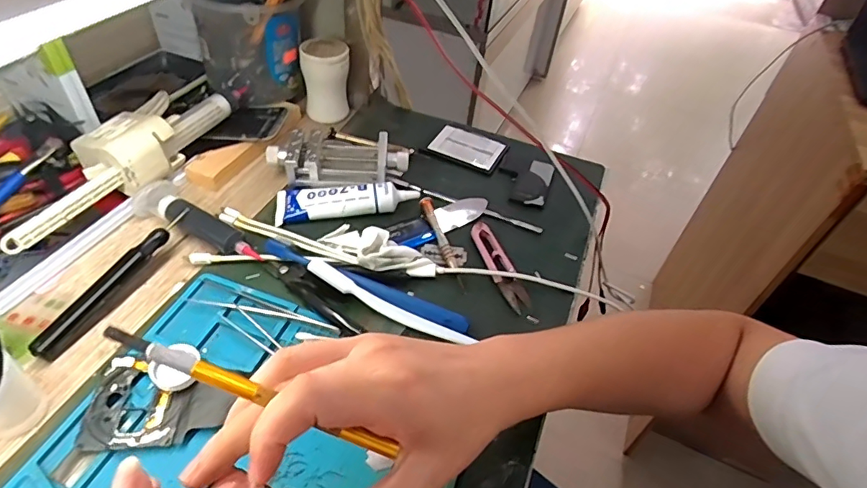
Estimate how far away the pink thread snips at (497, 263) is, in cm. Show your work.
Opposite edges: (477, 221), (525, 312)
Physical size ~ 9.3 cm
Apparent size = sqrt((525 - 477)**2 + (312 - 221)**2) = 103 px
Focal length ~ 500 px
Distance = focal length * physical size / apparent size = 500 * 9.3 / 103 = 45.1 cm
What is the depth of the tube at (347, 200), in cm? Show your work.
Opposite edges: (275, 210), (419, 193)
Physical size ~ 14.1 cm
Apparent size = sqrt((419 - 275)**2 + (210 - 193)**2) = 145 px
Distance = focal length * physical size / apparent size = 500 * 14.1 / 145 = 48.6 cm
